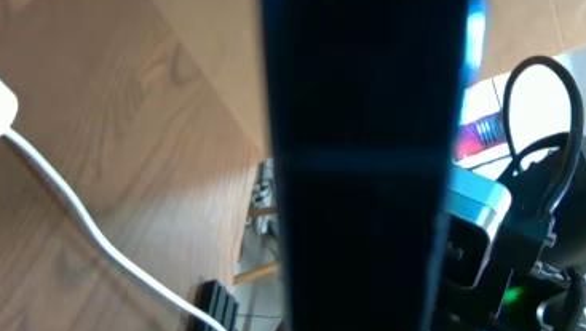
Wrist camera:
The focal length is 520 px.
Query: Who's closer to the camera, point (x=564, y=279) or point (x=243, y=208)?
Result: point (x=564, y=279)
Query: Who's closer to the camera, point (x=66, y=178) or point (x=139, y=103)?
Result: point (x=66, y=178)
Query: Estimate how far from the lens point (x=87, y=34) is. Report lengths in centimetres. Just the number.
Result: 67.7
Query: How far does point (x=112, y=200) lie from the point of view of this shot? Report lengths in centimetres. Just the number.
Result: 62.1
Query: How far is point (x=96, y=171) from me, looking through this camera? Report lengths in centimetres. Just the number.
Result: 61.5
Query: What's the 3D distance point (x=96, y=171) to point (x=112, y=200)? Report lengths in centimetres. Just the number.
Result: 3.7
